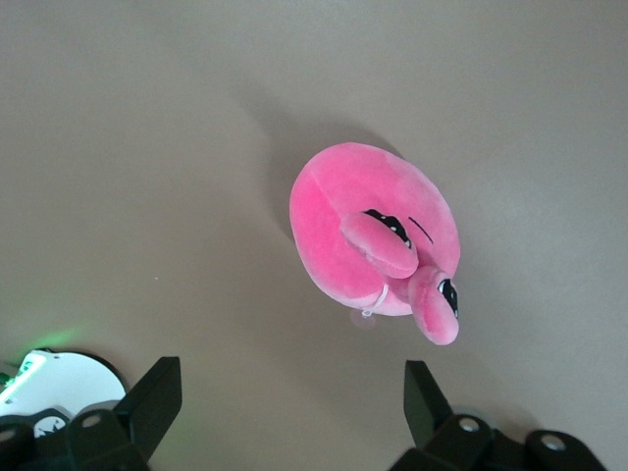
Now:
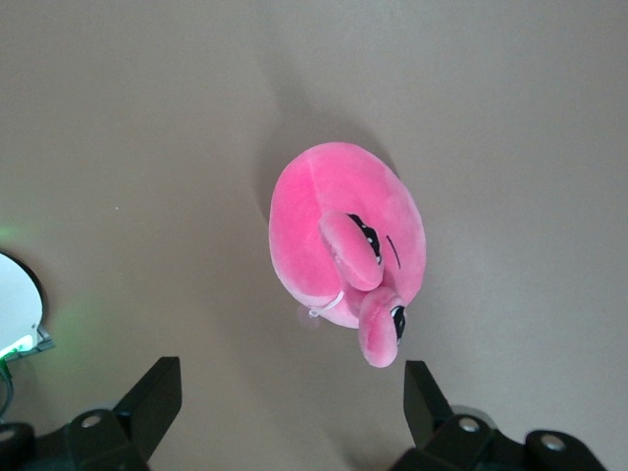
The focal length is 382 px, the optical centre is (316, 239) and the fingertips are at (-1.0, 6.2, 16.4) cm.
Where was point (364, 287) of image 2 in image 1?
[403, 274]
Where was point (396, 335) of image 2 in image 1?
[452, 308]
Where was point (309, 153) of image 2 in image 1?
[309, 166]
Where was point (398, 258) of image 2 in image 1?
[428, 234]
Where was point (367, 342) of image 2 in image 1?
[425, 325]
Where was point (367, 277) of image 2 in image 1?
[403, 264]
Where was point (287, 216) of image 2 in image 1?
[309, 232]
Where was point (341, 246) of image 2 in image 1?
[368, 244]
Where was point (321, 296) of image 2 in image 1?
[367, 296]
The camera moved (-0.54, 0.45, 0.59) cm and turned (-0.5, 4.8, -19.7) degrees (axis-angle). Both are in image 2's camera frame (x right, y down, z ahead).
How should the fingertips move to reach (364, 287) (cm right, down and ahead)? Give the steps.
Match in image 1: (403, 274)
Lens distortion: small, but the shift is too small to rely on once the turn is undone
Estimated depth ≈ 26.6 cm
Right of the camera = (x - centre x) · depth / focal length = (364 - 316) · 26.6 / 382 = 3.3 cm
Down from the camera = (y - centre y) · depth / focal length = (287 - 239) · 26.6 / 382 = 3.3 cm
From the fingertips = (right, down, depth) - fingertips = (3.3, 3.3, 26.6) - (-1.0, 6.2, 16.4) = (4.3, -2.9, 10.2) cm
Would the fingertips close on that exact spot? no
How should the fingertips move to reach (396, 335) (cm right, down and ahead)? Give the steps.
Match in image 1: (452, 308)
Lens distortion: small
Without the rotation = (452, 308) rotated by (0.5, -4.8, 19.7) degrees = (388, 338)
Disparity in x = 388 - 396 = -8 px, too small to triangulate
Estimated depth ≈ 30.4 cm
Right of the camera = (x - centre x) · depth / focal length = (396 - 316) · 30.4 / 382 = 6.4 cm
Down from the camera = (y - centre y) · depth / focal length = (335 - 239) · 30.4 / 382 = 7.6 cm
From the fingertips = (right, down, depth) - fingertips = (6.4, 7.6, 30.4) - (-1.0, 6.2, 16.4) = (7.4, 1.4, 14.0) cm
Would the fingertips close on that exact spot? no
